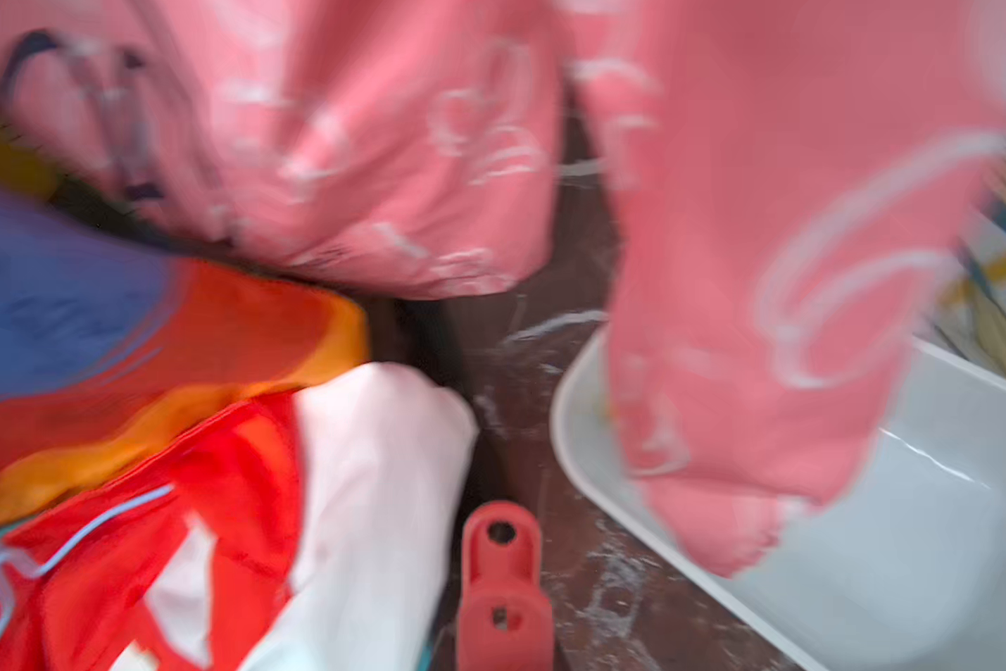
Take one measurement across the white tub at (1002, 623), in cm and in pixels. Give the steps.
Physical size ≈ 16.5 cm
Edge pixels: (771, 643), (985, 370)
Size in the image = sqrt((985 - 771)^2 + (643 - 370)^2) = 347 px
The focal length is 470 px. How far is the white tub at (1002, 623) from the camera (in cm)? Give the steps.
Depth = focal length * physical size / size in the image = 470 * 16.5 / 347 = 22.3 cm
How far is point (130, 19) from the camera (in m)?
0.136
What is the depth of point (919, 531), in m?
0.262
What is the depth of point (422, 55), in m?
0.141
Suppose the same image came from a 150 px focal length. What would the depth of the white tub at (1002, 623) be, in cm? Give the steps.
Depth = focal length * physical size / size in the image = 150 * 16.5 / 347 = 7.1 cm
